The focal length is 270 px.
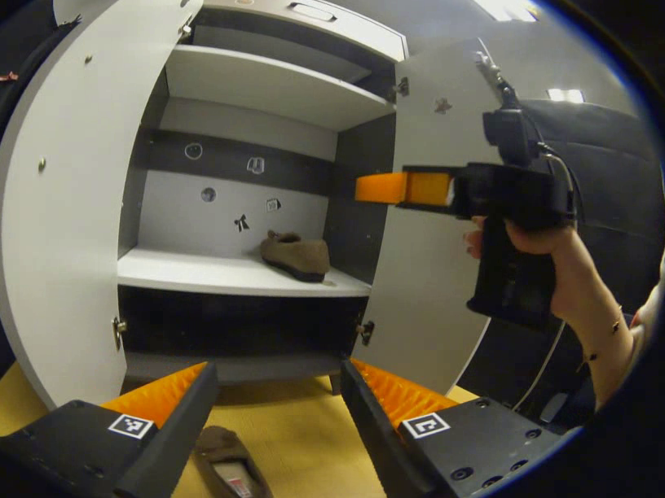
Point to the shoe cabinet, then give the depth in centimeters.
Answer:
(263,81), 44.0 centimeters

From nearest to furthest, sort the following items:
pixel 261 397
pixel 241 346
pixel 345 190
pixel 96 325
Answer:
pixel 96 325 < pixel 261 397 < pixel 241 346 < pixel 345 190

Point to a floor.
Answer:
[313, 447]

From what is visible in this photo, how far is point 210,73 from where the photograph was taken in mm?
387

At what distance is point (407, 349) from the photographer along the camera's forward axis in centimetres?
42.7

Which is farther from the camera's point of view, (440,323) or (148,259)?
(148,259)

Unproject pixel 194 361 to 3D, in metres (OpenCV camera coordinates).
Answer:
(-0.292, 0.292, 0.469)

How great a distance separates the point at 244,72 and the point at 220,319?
2.343 ft

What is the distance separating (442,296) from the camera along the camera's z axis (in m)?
0.38

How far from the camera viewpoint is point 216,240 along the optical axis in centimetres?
63.4

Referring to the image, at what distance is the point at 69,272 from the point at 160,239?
0.46m

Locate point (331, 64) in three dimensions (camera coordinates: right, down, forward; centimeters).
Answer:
(3.1, -58.0, 55.9)

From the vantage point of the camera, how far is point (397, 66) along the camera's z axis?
0.48 m

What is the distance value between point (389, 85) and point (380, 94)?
4.5 centimetres

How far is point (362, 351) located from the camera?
52.8 centimetres

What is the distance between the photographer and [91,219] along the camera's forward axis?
0.621 feet

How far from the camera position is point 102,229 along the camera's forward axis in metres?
0.22

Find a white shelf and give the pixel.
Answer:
(214, 271)

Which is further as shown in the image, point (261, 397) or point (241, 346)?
point (241, 346)

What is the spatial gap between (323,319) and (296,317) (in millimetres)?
118
